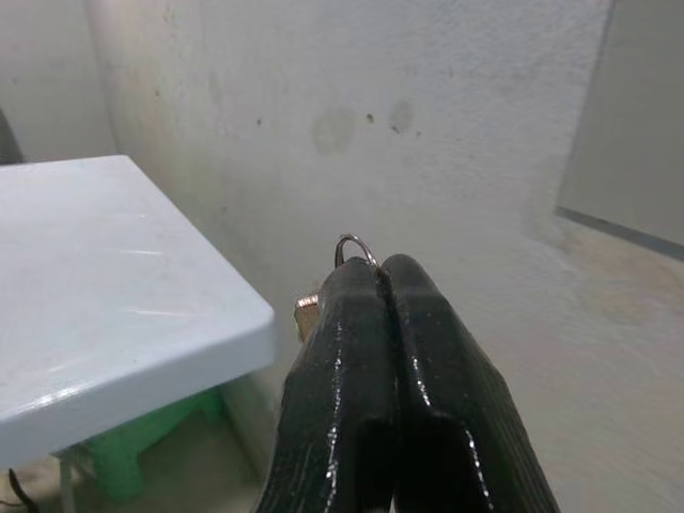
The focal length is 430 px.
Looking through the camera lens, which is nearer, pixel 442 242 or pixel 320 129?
pixel 442 242

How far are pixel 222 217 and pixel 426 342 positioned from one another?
79.8cm

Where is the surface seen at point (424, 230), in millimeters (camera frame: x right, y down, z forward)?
(68, -16, 353)

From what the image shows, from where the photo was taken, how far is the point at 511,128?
0.265m

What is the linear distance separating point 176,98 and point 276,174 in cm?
45.2

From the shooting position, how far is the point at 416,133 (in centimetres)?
33.5

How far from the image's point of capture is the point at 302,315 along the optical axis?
120 millimetres

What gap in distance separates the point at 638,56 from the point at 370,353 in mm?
214

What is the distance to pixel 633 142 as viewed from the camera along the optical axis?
209 millimetres

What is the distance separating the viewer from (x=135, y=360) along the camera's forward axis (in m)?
0.304

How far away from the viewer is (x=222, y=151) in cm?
74.0

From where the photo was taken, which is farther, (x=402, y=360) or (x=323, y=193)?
(x=323, y=193)

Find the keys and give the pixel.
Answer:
(354, 253)

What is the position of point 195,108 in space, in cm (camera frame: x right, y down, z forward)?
(-26.8, -26.3, 81.7)

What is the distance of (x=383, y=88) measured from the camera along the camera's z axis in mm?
357

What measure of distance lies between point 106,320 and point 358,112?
0.274 m

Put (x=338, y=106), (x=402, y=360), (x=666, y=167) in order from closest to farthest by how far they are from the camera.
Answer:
(x=402, y=360) → (x=666, y=167) → (x=338, y=106)

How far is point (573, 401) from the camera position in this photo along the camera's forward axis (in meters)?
0.271
